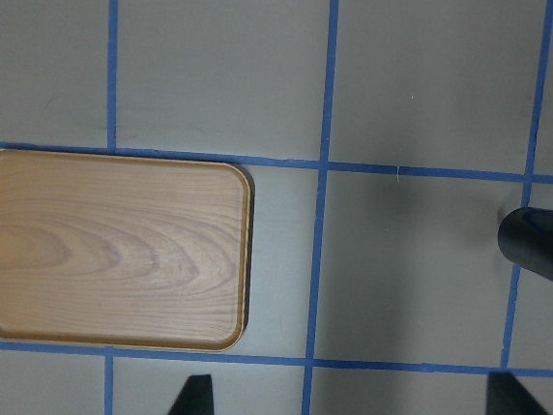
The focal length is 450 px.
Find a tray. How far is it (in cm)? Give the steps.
Location: (126, 250)
Endpoints: (117, 344), (127, 158)
Span in the image = √((127 - 117)² + (344 - 158)²) = 186 px
True span ≈ 22.2 cm
Depth = focal length × true span / span in the image = 450 × 22.2 / 186 = 53.7 cm
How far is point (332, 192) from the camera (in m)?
0.522
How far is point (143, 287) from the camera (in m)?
0.527
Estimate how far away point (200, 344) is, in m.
0.537
